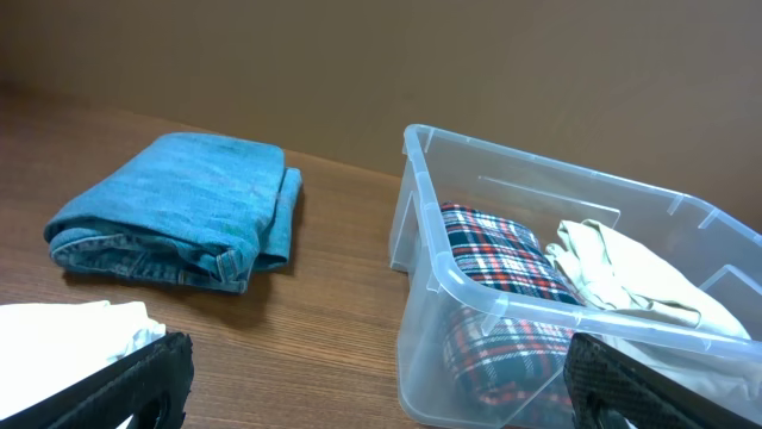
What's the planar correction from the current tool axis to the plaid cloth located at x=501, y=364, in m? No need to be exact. Move 0.07 m right and 0.11 m down.
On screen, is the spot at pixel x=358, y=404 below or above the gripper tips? The spot at pixel x=358, y=404 appears below the gripper tips in the photo.
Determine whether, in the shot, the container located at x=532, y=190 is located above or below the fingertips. In the shot, the container located at x=532, y=190 is above the fingertips.
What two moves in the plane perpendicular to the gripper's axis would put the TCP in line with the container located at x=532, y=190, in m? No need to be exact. The gripper should go 0.18 m right and 0.10 m down.
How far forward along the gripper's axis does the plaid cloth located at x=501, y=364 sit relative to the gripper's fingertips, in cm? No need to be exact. Still 10 cm.
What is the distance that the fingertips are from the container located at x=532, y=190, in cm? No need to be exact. About 41 cm from the container located at x=532, y=190.
